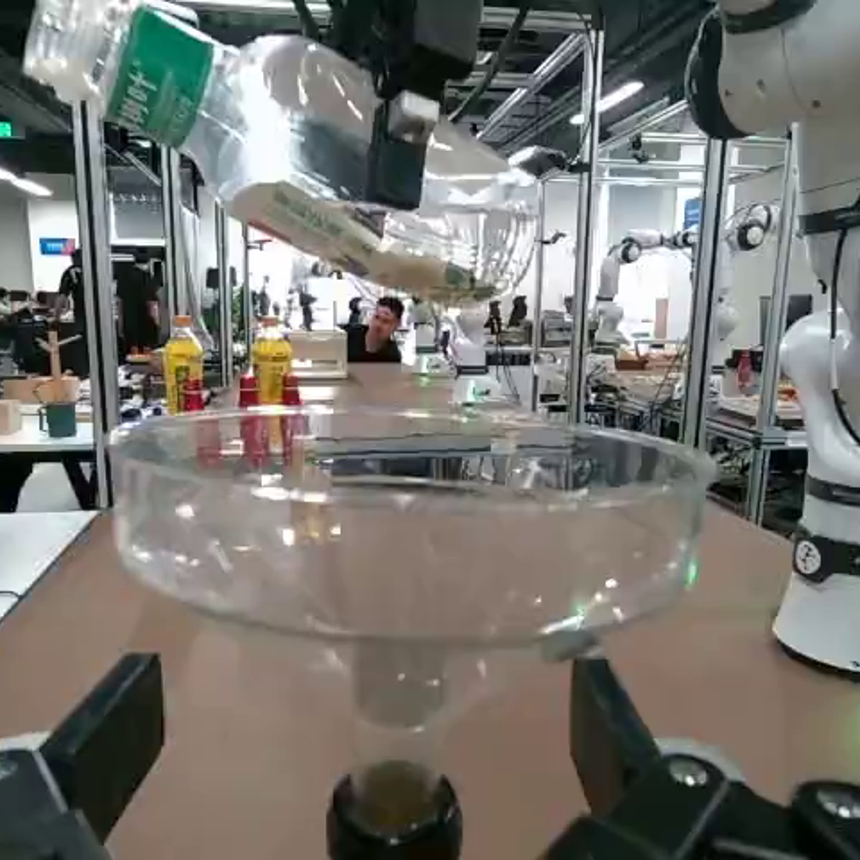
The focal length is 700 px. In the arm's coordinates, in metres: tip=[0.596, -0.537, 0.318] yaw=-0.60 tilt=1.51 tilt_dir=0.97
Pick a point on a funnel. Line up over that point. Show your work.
Funnel: pixel (405, 520)
Where the gripper would land: below the picture
Error right in the picture ≈ 0.009 m
Error up in the picture ≈ -0.043 m (as if seen from straight overhead; perspective puts the point's pixel above the landing spot)
Picture right, in the arm's axes = (cos(yaw), sin(yaw)) = (cos(-0.60), sin(-0.60)) = (0.825, -0.565)
Picture up, in the arm's axes = (-sin(yaw), cos(yaw)) = (0.565, 0.825)
Move = error right × picture right + error up × picture up = 0.009 × (0.825, -0.565) + (-0.043) × (0.565, 0.825) = (-0.017, -0.041) m
New position = tip + move = (0.596, -0.537) + (-0.017, -0.041) = (0.579, -0.578) m
Distance to move = √((-0.017)² + (-0.041)²) = 0.044 m
Lined up already (within 0.02 m)? 0.044 ≥ 0.02, so no
